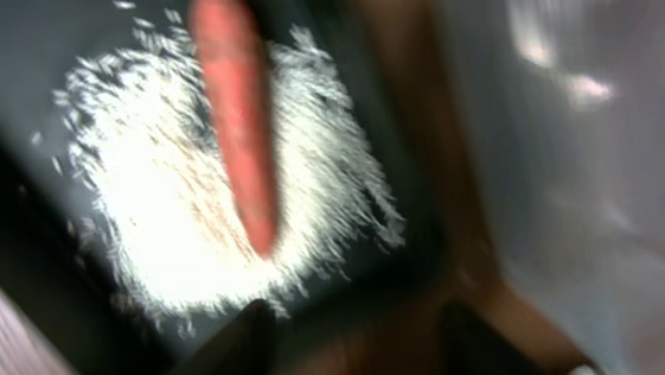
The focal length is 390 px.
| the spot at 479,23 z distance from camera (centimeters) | 23 |
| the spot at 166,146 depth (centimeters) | 20 |
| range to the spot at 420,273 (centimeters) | 26 |
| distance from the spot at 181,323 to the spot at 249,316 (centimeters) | 17 |
